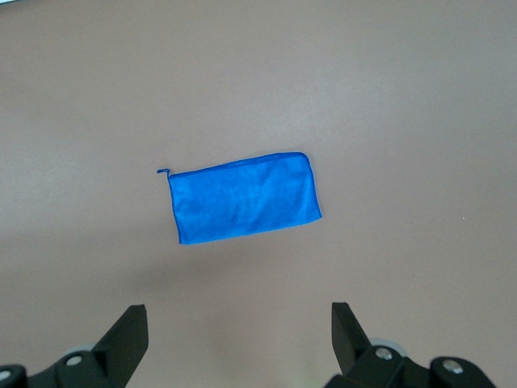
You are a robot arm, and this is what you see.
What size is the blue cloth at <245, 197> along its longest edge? It's 29 cm long.
